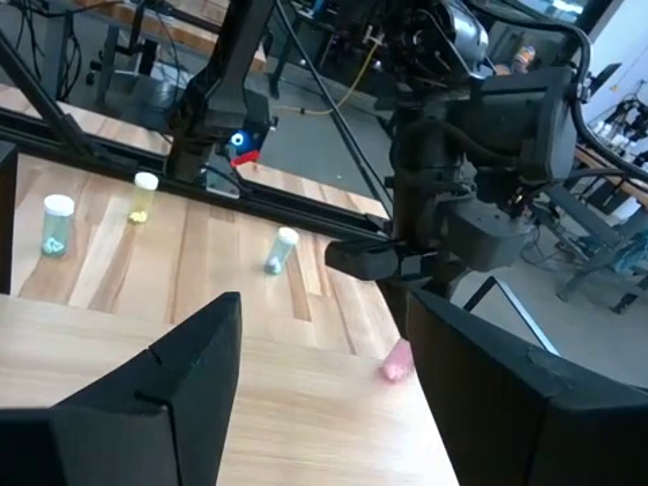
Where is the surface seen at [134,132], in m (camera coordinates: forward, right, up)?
(0.705, -0.314, 0.182)

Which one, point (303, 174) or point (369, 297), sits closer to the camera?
point (369, 297)

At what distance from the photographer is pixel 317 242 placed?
2.254 ft

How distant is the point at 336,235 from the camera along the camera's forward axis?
0.72 m

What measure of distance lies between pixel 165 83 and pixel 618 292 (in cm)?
358.6

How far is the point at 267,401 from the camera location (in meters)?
0.36

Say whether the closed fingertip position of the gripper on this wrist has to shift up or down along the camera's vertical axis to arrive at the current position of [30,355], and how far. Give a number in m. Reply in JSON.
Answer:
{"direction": "down", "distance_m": 0.063}

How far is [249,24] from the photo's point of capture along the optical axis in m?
0.51

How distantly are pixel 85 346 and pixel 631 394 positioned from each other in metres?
0.35

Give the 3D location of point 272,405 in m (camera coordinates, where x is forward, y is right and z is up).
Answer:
(0.360, -0.043, -0.133)

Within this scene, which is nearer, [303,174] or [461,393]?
[461,393]

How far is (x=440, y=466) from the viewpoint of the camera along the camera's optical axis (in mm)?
388

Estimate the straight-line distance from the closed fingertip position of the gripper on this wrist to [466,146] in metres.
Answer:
0.27

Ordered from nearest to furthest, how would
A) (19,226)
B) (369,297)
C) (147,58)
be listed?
(19,226), (369,297), (147,58)

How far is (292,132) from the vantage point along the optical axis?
3.39 m

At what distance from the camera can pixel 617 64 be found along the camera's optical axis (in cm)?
379.3

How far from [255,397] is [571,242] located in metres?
3.65

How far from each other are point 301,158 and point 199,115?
8.398 ft

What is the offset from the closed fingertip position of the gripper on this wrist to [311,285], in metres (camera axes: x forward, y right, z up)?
(0.479, -0.021, -0.039)

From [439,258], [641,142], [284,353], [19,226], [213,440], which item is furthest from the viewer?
[641,142]

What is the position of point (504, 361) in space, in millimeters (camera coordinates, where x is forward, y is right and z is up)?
(73, 29, -19)

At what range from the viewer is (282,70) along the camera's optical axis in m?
3.86

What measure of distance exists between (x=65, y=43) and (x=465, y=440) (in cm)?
168.5

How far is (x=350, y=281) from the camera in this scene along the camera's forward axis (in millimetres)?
638

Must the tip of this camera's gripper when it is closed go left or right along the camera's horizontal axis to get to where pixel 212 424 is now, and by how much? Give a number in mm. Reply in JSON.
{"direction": "left", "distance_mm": 23}

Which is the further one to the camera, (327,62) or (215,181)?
(327,62)

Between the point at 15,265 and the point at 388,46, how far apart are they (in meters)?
0.40
